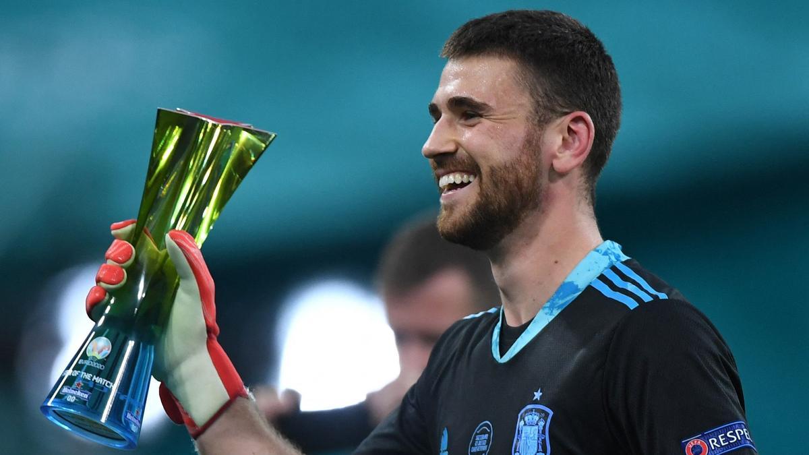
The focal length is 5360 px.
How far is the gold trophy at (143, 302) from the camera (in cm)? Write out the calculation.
Opposite edges: (219, 119), (79, 437)
True size ≈ 31.8 cm
Apparent size = √((219 - 79)² + (437 - 119)²) = 347 px
Depth = focal length × true size / apparent size = 5360 × 31.8 / 347 = 491.2 cm
